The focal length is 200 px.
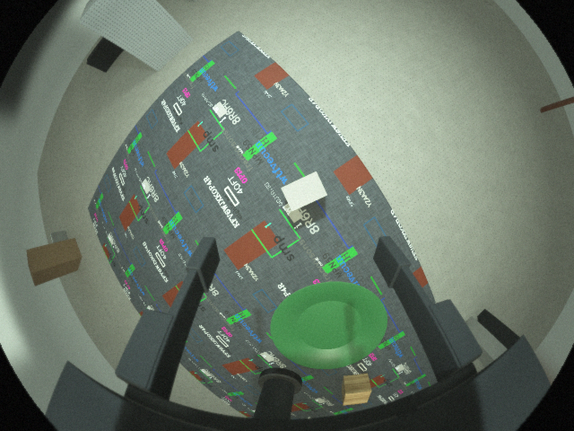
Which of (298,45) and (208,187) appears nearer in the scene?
(208,187)

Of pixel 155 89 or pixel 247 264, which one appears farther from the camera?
pixel 155 89

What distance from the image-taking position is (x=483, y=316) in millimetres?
822

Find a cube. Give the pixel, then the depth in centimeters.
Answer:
(355, 389), 24.6 centimeters

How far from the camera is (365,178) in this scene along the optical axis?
24.9cm

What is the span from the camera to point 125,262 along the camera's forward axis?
332 millimetres

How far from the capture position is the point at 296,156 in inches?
10.18

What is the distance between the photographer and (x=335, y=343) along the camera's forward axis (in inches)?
10.92

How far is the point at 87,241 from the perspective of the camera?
4.410 ft

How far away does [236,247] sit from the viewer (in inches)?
11.21

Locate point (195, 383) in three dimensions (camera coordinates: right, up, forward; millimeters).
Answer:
(-940, -1736, 1327)

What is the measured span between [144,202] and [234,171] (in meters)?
0.201

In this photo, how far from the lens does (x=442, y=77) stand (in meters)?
0.766

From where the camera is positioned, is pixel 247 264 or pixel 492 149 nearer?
pixel 247 264

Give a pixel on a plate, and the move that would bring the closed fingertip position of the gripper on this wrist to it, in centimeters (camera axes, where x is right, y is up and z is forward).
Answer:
[328, 325], offset (6.0, -15.6, 16.1)

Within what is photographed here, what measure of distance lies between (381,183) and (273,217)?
0.843 metres

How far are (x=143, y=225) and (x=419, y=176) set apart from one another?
118.2 centimetres

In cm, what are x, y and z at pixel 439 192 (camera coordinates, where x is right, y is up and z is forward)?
(86.7, 13.0, 87.4)

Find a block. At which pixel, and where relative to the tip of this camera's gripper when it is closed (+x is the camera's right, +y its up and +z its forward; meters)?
(304, 191), offset (0.012, 0.048, 0.106)

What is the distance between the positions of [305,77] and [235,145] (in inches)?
37.27
